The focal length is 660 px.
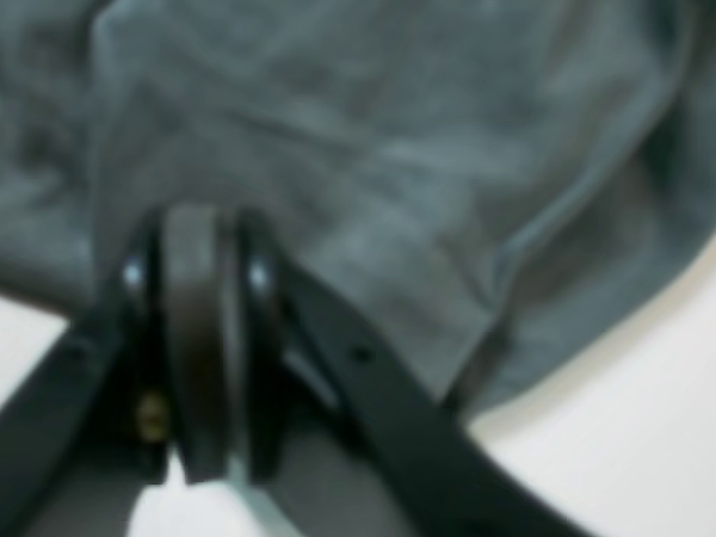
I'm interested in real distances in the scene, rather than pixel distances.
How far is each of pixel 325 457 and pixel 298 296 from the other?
24 millimetres

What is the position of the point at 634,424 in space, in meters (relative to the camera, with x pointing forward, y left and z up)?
(0.160, -0.060, -0.035)

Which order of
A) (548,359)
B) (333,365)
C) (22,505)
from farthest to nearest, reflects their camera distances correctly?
(548,359) → (333,365) → (22,505)

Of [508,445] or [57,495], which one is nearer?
[57,495]

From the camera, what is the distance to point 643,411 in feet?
0.526

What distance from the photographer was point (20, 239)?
160mm

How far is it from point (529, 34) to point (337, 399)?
0.117 m

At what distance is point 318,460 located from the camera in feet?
0.274

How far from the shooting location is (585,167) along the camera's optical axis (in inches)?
6.37

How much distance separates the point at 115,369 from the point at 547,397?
0.361 ft

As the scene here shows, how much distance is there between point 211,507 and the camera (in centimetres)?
15.4

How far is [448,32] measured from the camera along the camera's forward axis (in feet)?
0.541

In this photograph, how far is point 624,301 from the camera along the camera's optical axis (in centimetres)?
16.0

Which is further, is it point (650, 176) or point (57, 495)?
point (650, 176)

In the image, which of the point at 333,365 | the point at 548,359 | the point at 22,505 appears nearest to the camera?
the point at 22,505

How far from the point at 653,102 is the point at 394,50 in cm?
5.8

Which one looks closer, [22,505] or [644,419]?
[22,505]

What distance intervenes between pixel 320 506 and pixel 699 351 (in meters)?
0.112

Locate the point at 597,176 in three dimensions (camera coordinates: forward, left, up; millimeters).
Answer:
(161, -51, 20)

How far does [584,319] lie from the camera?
0.522 ft

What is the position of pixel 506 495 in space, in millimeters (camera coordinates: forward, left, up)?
(65, -14, -22)

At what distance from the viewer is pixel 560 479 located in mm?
157

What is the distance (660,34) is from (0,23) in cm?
16.2
